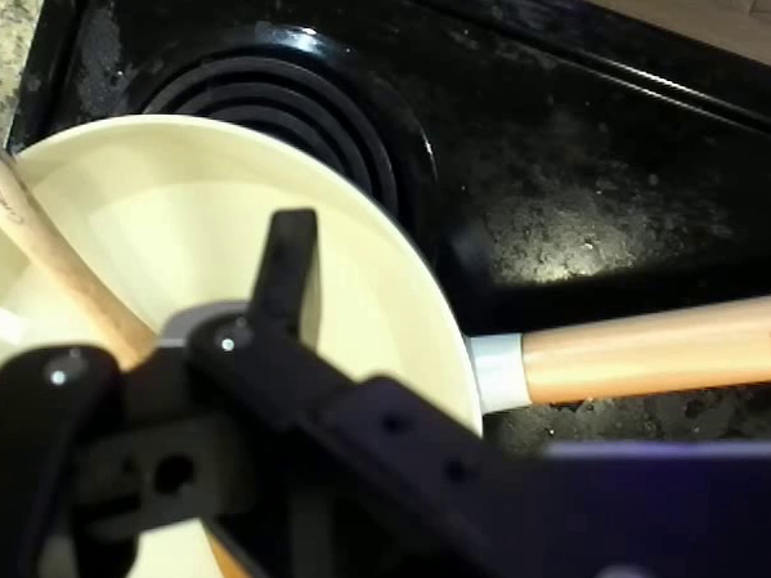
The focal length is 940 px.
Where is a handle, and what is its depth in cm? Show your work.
Pixel: (751, 341)
Edges: (659, 313), (669, 390)
Apparent span = sqrt((669 - 659)^2 + (390 - 313)^2) = 78 px
Real span ≈ 3.3 cm
Depth = focal length * real span / apparent span = 940 * 3.3 / 78 = 39.8 cm
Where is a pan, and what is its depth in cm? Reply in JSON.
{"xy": [161, 187], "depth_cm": 46.6}
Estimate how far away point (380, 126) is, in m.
0.456
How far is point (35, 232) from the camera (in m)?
0.424
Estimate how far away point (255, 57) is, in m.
0.467
